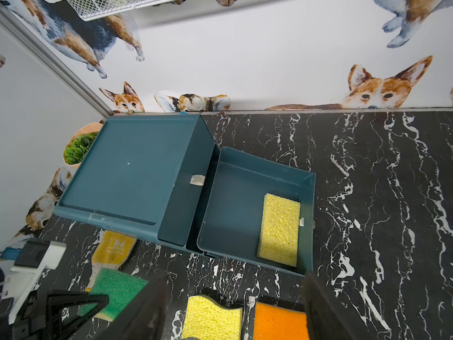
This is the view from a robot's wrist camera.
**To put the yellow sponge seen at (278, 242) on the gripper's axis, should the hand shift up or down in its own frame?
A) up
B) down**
B

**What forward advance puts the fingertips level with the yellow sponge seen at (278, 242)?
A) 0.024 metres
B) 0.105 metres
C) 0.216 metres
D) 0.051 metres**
C

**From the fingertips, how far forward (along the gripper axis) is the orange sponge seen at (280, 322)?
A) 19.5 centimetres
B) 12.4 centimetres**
B

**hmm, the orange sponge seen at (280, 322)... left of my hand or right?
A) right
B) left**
A

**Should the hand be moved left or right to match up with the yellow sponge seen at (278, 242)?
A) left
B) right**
B

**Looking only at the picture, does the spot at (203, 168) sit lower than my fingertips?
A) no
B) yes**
A

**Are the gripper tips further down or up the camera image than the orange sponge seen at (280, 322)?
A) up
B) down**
A

